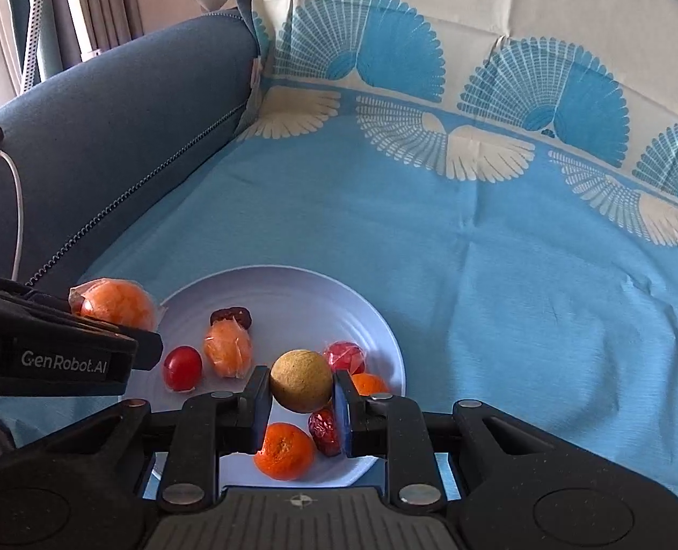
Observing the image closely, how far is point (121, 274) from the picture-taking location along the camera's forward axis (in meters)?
0.326

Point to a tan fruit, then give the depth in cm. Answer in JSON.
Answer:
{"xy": [301, 379], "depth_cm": 12.8}

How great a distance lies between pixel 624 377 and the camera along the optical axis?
0.929 ft

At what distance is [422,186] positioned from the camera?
0.459 meters

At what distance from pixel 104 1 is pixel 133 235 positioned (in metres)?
0.744

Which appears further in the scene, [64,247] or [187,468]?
[64,247]

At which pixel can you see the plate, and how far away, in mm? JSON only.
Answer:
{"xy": [285, 289], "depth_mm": 325}

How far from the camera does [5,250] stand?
0.245 metres

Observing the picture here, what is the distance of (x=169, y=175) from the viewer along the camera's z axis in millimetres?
442

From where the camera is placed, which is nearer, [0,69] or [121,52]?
[121,52]

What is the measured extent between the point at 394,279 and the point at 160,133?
1.007ft

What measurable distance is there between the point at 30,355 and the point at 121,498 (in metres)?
0.047

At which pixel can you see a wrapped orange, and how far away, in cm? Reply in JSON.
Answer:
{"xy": [116, 301], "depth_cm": 16.8}

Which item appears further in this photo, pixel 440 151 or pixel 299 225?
pixel 440 151

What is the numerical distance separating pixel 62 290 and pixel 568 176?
2.049 ft

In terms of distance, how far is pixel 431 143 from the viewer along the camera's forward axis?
0.527 m

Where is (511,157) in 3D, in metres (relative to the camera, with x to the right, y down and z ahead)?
(0.240, -0.162, 0.505)

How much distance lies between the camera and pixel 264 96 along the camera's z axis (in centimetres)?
58.4

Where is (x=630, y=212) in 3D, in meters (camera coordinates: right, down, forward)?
(0.408, -0.088, 0.447)

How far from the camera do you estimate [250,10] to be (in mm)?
538
